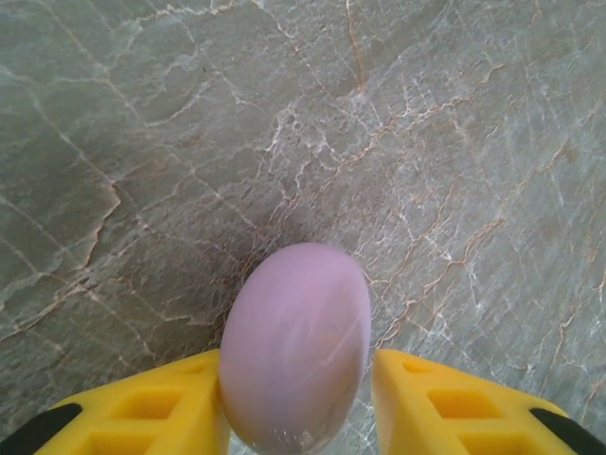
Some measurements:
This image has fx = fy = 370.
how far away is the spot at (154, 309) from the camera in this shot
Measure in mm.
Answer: 88 millimeters
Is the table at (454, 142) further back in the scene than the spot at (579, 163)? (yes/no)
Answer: no
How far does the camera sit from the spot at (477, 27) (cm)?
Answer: 14.1 centimeters
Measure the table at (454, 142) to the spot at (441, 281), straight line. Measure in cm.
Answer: 5.3 centimeters
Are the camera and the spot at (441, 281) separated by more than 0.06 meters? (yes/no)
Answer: yes
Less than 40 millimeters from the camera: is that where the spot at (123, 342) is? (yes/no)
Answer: no
